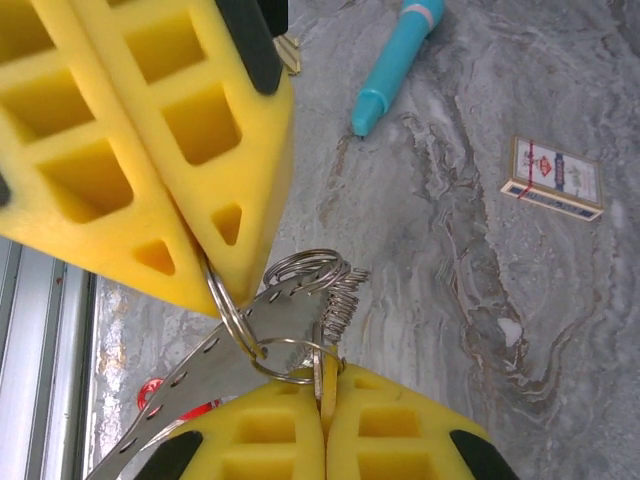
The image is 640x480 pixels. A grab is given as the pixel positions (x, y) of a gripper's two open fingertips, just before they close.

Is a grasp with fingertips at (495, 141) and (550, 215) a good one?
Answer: Yes

